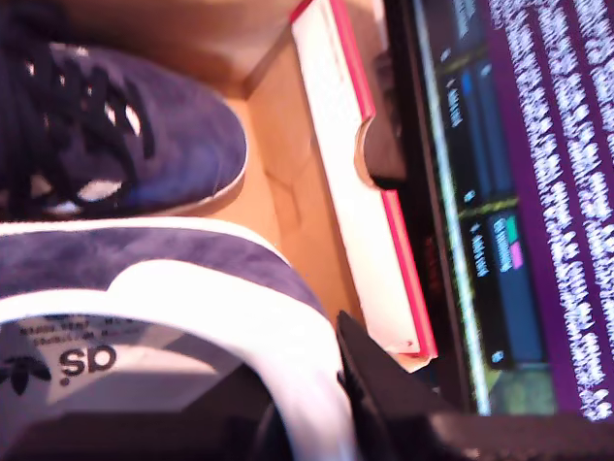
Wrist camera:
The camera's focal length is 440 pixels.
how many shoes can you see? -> there are two shoes in view.
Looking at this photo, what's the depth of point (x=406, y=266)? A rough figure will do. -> 0.22 metres
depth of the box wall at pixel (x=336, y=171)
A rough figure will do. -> 0.25 metres
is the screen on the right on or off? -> it's switched on
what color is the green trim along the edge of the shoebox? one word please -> red
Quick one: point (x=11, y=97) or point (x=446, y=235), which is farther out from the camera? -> point (x=446, y=235)
